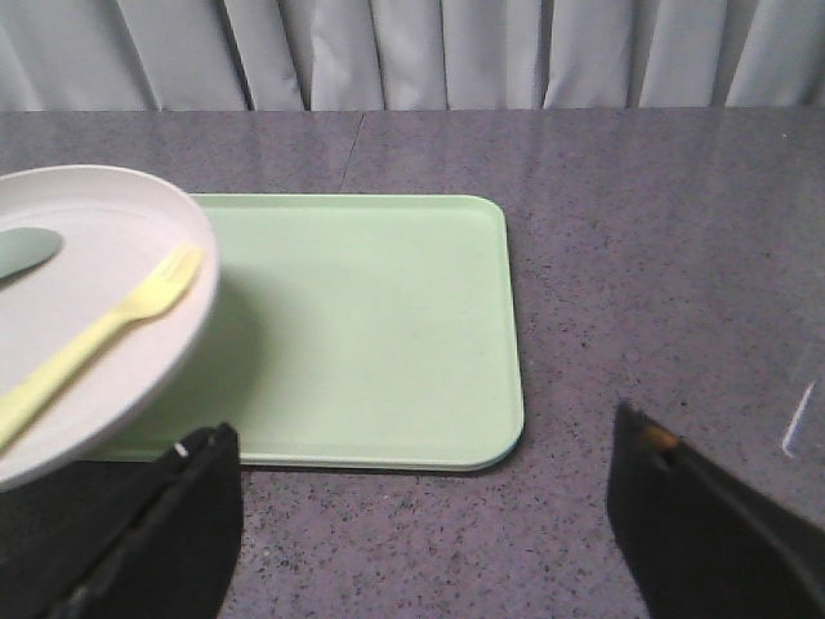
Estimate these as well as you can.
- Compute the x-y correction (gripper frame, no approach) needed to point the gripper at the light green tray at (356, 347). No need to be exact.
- Go 4 centimetres to the left and 10 centimetres down.
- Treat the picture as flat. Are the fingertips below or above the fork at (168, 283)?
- The fingertips appear below the fork at (168, 283) in the picture.
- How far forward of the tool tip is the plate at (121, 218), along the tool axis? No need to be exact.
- The plate at (121, 218): 30 centimetres.
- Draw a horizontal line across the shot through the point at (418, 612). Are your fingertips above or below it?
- The fingertips appear above the point at (418, 612) in the shot.
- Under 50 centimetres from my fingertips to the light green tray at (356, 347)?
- yes
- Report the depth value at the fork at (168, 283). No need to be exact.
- That's 36 centimetres.
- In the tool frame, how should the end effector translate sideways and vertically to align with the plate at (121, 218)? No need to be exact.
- The alignment correction needed for the plate at (121, 218) in the gripper frame is 19 centimetres to the left and 3 centimetres down.
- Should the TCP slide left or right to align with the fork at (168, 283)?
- Left, judging by the image.
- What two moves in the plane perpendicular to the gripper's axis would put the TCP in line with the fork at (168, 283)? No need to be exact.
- To center the fork at (168, 283) on the tool axis, the gripper moves 14 centimetres to the left and 5 centimetres down.
